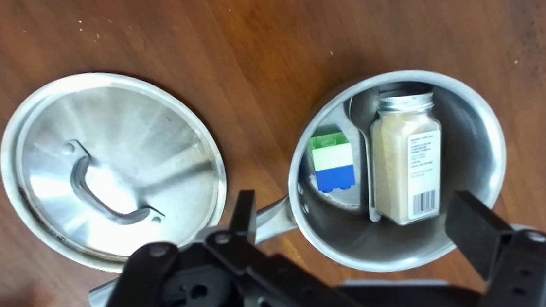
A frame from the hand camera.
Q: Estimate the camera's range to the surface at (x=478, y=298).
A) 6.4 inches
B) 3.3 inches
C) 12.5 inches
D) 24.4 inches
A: B) 3.3 inches
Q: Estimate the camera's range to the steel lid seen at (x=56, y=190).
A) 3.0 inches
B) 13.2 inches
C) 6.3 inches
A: B) 13.2 inches
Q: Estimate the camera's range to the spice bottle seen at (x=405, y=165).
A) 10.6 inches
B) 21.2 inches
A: A) 10.6 inches
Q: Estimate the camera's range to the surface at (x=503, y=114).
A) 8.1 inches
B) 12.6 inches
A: B) 12.6 inches
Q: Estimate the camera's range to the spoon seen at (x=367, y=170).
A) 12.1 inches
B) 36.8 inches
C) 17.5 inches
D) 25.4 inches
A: A) 12.1 inches
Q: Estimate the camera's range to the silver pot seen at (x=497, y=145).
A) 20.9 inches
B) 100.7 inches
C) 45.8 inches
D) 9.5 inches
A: D) 9.5 inches
